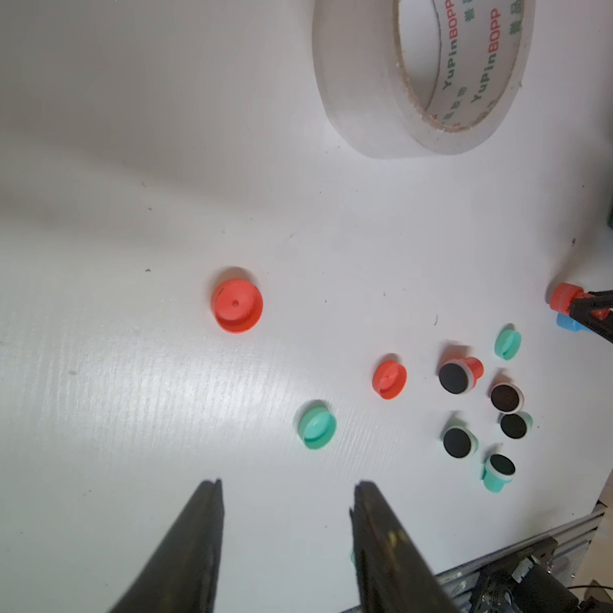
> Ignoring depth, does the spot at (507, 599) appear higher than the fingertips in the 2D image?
No
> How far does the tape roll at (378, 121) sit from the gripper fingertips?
About 14.7cm
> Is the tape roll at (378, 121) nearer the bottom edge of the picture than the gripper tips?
No
